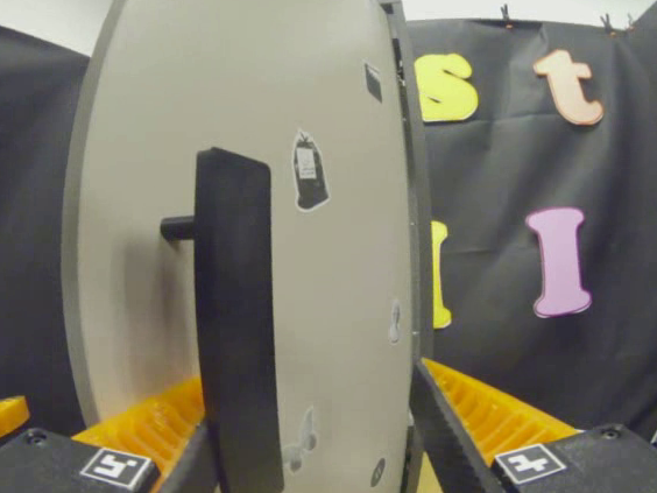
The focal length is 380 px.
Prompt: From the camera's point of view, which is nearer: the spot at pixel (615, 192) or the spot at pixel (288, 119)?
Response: The nearer one is the spot at pixel (288, 119).

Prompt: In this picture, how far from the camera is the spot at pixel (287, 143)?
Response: 19.7 cm or so.

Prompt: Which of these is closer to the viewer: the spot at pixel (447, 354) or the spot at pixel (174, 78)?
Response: The spot at pixel (174, 78) is closest.

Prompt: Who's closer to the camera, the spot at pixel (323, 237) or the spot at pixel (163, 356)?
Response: the spot at pixel (163, 356)

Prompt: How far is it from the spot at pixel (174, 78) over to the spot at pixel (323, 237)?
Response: Straight line: 13.5 cm.

